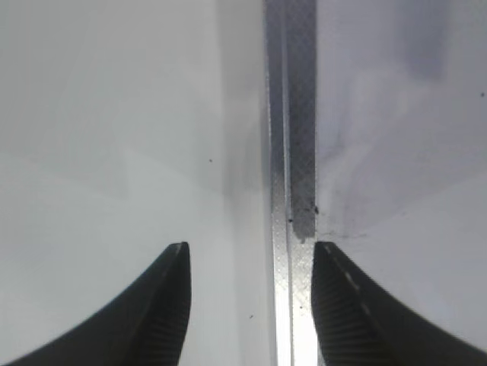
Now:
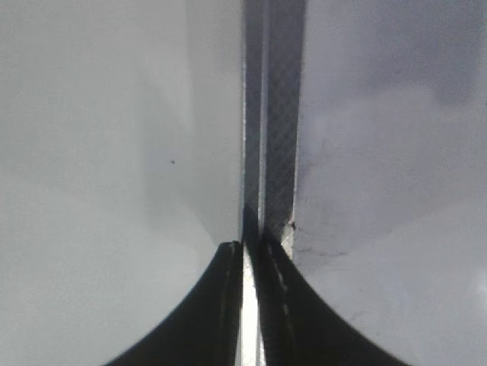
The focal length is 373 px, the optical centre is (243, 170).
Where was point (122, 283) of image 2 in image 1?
hidden
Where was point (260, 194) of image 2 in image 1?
[286, 184]
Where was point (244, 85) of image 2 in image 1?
[269, 92]
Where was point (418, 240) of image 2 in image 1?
[429, 221]
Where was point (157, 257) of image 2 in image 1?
[200, 244]
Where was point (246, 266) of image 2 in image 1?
[278, 249]
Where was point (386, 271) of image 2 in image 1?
[402, 250]
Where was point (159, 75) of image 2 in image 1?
[200, 90]
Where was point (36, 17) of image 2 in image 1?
[105, 51]
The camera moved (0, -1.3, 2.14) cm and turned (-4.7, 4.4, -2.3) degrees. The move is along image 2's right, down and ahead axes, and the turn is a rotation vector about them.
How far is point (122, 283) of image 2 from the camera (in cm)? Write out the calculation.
Match in image 1: hidden, so can't triangulate
Estimated depth ≈ 13.0 cm
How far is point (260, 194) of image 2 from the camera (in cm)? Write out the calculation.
Match in image 1: (286, 184)
Lens distortion: small
With the camera's turn undone = (286, 184) rotated by (4.7, -4.4, 2.3) degrees = (257, 155)
Disparity in y = 155 - 194 = -39 px
Pixels from centre = 155 - 170 = -15 px
Depth = (focal length × move down - pixels from centre × move ahead) / disparity = (373 × (-1.3) - (-15) × 2.14) / (-39) = (-484.9 - (-32.1)) / (-39) = -452.8 / (-39) = 11.6 cm
